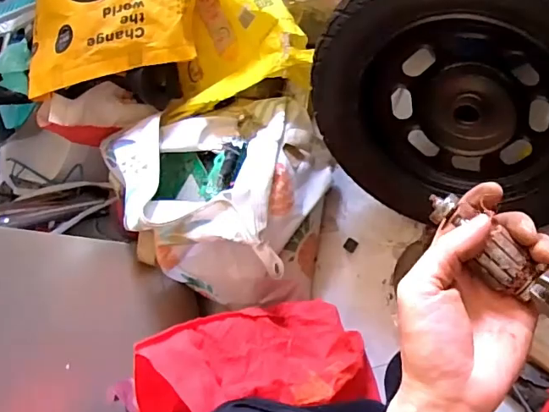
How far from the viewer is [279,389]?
60.8 centimetres

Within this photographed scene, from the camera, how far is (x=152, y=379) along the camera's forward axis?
21.14 inches

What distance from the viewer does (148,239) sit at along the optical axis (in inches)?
30.57

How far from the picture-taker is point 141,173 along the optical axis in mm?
754

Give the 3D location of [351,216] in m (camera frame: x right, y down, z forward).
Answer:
(0.123, 0.018, 0.831)

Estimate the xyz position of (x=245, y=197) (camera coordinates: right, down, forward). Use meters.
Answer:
(-0.039, -0.012, 0.690)

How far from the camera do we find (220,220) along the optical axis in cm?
68.1

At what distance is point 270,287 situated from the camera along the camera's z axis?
30.21 inches

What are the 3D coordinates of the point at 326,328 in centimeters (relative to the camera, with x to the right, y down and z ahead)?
(7.4, 17.5, 73.7)

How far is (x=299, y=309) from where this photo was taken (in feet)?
2.450

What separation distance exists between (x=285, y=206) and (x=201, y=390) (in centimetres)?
29.1

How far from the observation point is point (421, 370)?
0.275 meters

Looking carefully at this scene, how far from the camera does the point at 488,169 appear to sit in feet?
2.155
